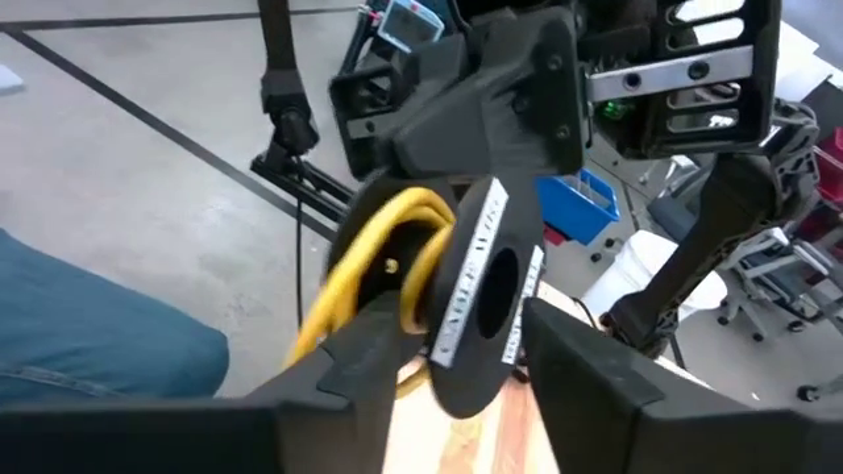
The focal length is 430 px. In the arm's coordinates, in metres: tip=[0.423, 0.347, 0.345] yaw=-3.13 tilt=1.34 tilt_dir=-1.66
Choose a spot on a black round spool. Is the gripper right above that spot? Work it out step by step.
Black round spool: pixel (478, 361)
Spot straight below the gripper: (462, 315)
Error right in the image ~ 0.013 m
Error up in the image ~ 0.002 m
Image right, in the arm's axes = (cos(yaw), sin(yaw)) = (cos(-3.13), sin(-3.13)) = (-1.000, -0.012)
Image up, in the arm's axes = (-sin(yaw), cos(yaw)) = (0.012, -1.000)
Move = error right * image right + error up * image up = 0.013 * (-1.000, -0.012) + 0.002 * (0.012, -1.000) = (-0.013, -0.002) m
Target = tip + move = (0.423, 0.347) + (-0.013, -0.002) = (0.410, 0.345) m
Length of the move = sqrt((-0.013)**2 + (-0.002)**2) = 0.013 m
Lined up (within 0.02 m)? 0.013 < 0.02, so yes
